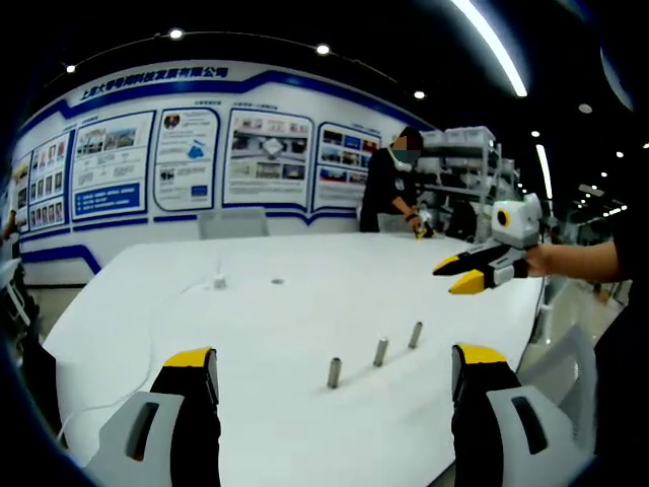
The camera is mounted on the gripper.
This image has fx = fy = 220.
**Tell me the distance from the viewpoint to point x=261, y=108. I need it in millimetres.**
About 1840 mm

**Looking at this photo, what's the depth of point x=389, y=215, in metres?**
About 1.591 m

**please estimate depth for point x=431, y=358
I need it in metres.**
About 0.333 m

